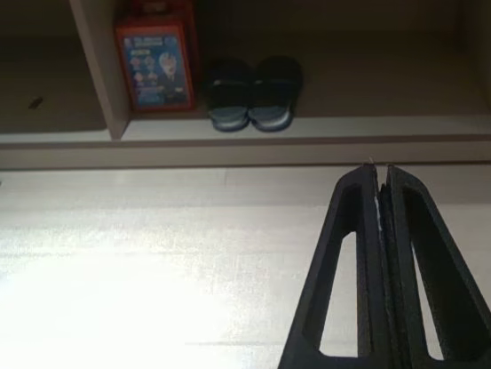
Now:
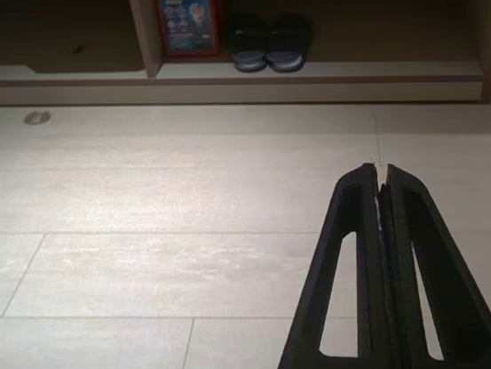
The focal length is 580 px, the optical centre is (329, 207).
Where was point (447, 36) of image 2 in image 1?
[454, 82]
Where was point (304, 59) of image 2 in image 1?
[291, 115]
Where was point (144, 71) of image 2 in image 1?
[107, 132]
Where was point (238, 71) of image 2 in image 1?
[216, 130]
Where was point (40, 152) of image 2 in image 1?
out of view
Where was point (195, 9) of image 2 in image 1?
[166, 60]
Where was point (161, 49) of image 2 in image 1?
[127, 104]
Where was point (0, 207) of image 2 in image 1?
out of view
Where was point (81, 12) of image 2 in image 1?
[41, 56]
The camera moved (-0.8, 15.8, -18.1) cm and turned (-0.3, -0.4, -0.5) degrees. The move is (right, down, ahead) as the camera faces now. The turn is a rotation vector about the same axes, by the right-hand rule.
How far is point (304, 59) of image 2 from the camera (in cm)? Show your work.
Same point in image 1: (291, 115)
Lens distortion: small
Corrected for the turn = (291, 115) rotated by (0.3, 0.4, 0.5) degrees = (296, 112)
Disparity in y = 112 - 59 = 53 px
Pixels from centre = 112 - 207 = -95 px
Depth = (focal length × move down - pixels from centre × move ahead) / disparity = (580 × 15.8 - (-95) × (-18.1)) / 53 = (9164 - 1719.5) / 53 = 7444.5 / 53 = 140.5 cm
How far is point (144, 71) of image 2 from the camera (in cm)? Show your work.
Same point in image 1: (107, 132)
Lens distortion: small
Corrected for the turn = (107, 132) rotated by (0.3, 0.4, 0.5) degrees = (112, 127)
Disparity in y = 127 - 71 = 56 px
Pixels from centre = 127 - 207 = -80 px
Depth = (focal length × move down - pixels from centre × move ahead) / disparity = (580 × 15.8 - (-80) × (-18.1)) / 56 = (9164 - 1448) / 56 = 7716 / 56 = 137.8 cm
